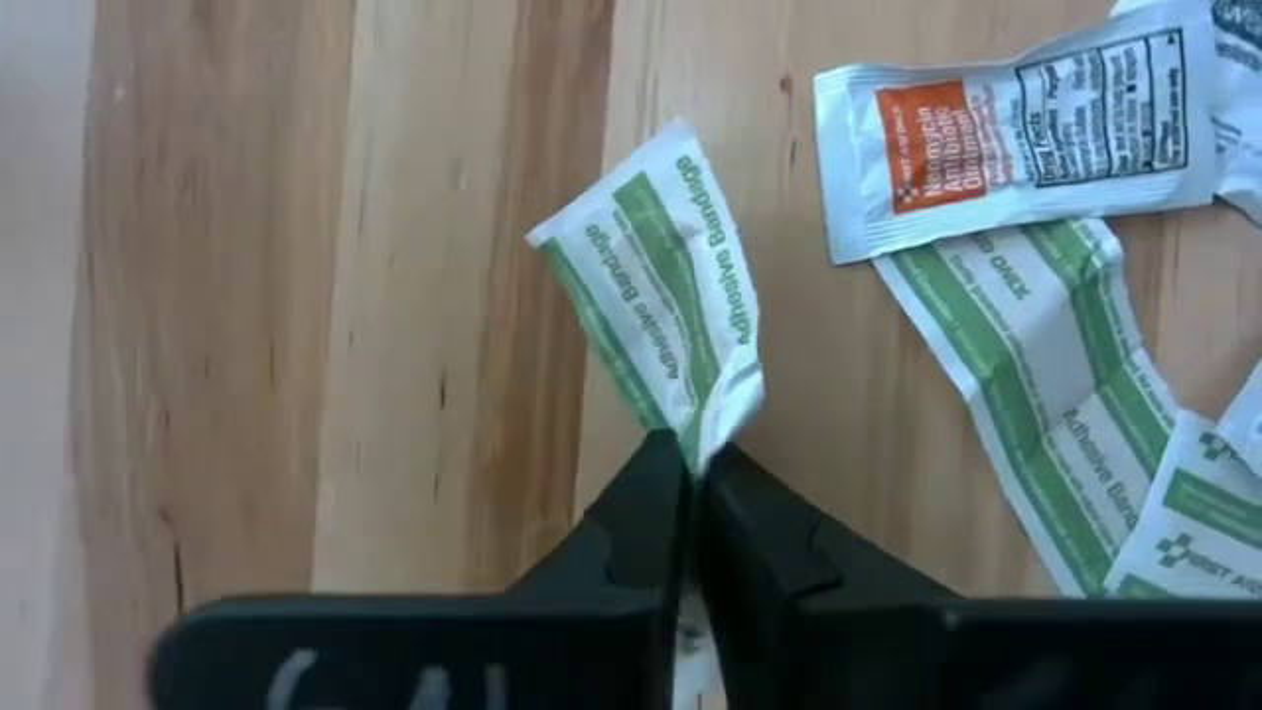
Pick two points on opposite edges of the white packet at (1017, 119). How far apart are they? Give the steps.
Actual size ≈ 1.9 cm
Edge pixels: (1008, 61), (1034, 221)
Size in pixels = √((1034 - 1008)² + (221 - 61)²) = 162 px
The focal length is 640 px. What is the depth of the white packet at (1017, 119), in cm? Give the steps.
Depth = focal length × actual size / size in pixels = 640 × 1.9 / 162 = 7.5 cm
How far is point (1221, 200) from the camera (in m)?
0.076
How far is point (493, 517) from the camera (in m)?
0.081
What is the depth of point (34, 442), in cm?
8.0
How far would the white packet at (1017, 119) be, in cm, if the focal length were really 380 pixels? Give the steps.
Depth = focal length × actual size / size in pixels = 380 × 1.9 / 162 = 4.5 cm
